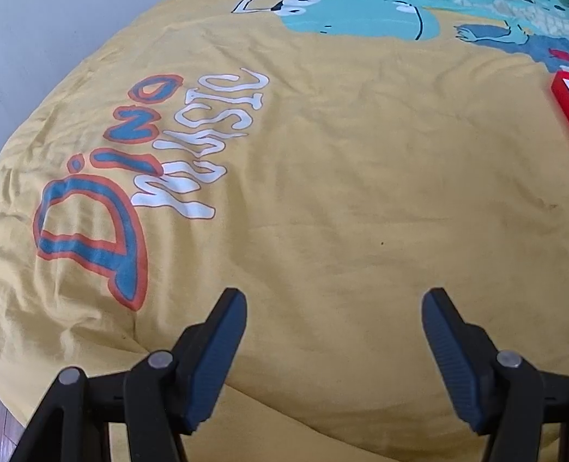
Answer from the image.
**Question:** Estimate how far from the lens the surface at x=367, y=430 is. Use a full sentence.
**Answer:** Measured from the camera, the surface at x=367, y=430 is 19.1 centimeters away.

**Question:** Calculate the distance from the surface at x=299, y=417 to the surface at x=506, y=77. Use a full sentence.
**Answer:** The straight-line distance between the surface at x=299, y=417 and the surface at x=506, y=77 is 51.6 centimeters.

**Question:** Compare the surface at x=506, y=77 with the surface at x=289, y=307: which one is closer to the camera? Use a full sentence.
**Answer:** Of the surface at x=506, y=77 and the surface at x=289, y=307, the lower depth value goes to the surface at x=289, y=307.

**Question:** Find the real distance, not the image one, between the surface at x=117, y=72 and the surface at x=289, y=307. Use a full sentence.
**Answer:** A straight line from the surface at x=117, y=72 to the surface at x=289, y=307 would be 59.8 centimeters long.

